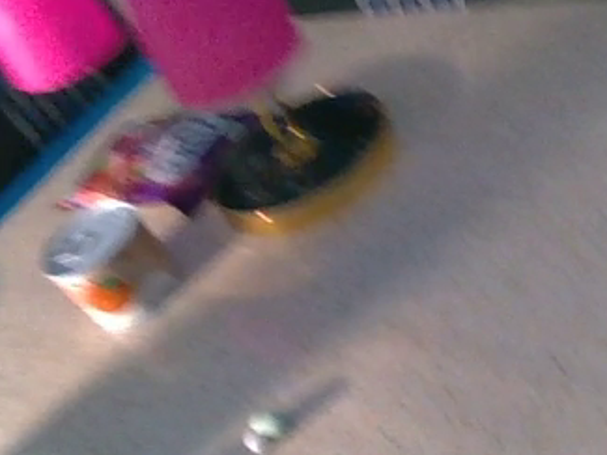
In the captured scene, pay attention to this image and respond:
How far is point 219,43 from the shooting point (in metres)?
0.401

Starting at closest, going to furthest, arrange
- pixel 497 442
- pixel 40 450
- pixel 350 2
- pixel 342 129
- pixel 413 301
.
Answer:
pixel 497 442 → pixel 413 301 → pixel 40 450 → pixel 342 129 → pixel 350 2

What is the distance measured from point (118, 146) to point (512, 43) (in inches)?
14.19

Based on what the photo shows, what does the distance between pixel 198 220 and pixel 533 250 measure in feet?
0.968

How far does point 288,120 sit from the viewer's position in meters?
0.590

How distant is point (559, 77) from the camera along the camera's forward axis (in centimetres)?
53.5

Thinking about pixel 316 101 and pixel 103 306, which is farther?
pixel 316 101

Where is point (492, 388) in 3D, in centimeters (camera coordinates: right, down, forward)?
(9.8, 8.4, 36.8)

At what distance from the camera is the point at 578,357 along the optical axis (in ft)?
1.171

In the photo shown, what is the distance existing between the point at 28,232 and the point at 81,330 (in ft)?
0.661

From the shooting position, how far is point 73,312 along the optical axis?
60.3 cm

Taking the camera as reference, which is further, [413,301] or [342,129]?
[342,129]

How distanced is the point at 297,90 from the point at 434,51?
13.7cm

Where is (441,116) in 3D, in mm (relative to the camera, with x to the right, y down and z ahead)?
(109, -87, 569)

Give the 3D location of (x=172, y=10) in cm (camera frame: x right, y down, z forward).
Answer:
(-6.6, -11.2, 39.6)

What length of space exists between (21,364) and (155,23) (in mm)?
310

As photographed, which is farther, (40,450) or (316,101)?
(316,101)

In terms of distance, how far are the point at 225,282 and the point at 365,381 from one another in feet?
0.538

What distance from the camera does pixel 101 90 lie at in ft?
3.095

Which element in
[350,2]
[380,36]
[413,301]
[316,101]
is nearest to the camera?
[413,301]

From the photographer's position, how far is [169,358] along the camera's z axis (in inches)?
20.02

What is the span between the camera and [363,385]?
41.1 centimetres

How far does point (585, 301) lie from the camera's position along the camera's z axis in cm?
37.9
